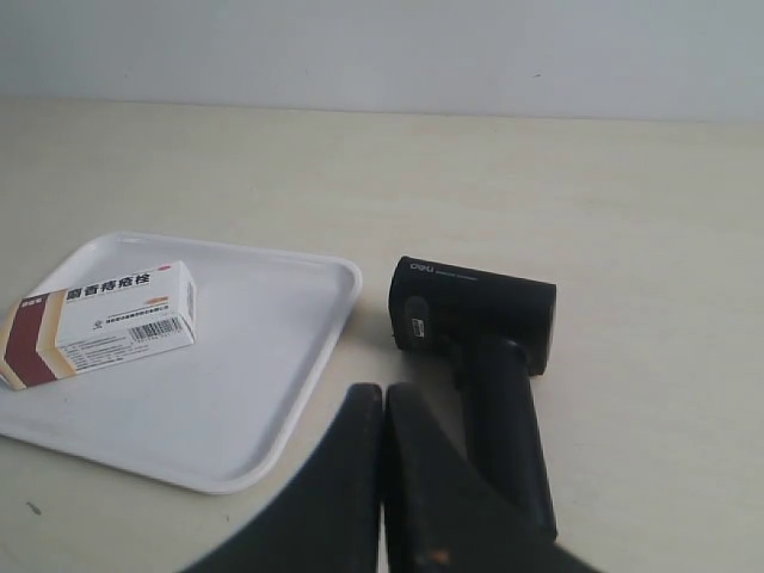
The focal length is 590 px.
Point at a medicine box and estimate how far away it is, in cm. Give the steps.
Position in the image: (103, 320)
Endpoints: (86, 285), (107, 366)
Size in pixels = √((107 − 86)² + (366 − 285)²) = 84 px
True size ≈ 6.3 cm
Distance = focal length × true size ÷ size in pixels = 590 × 6.3 ÷ 84 = 44.2 cm
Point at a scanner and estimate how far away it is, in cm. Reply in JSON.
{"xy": [479, 318], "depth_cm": 33.2}
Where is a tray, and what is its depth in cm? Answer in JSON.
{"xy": [275, 394], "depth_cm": 37.8}
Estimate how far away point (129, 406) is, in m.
0.387
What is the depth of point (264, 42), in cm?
64.7
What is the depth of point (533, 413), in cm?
30.8
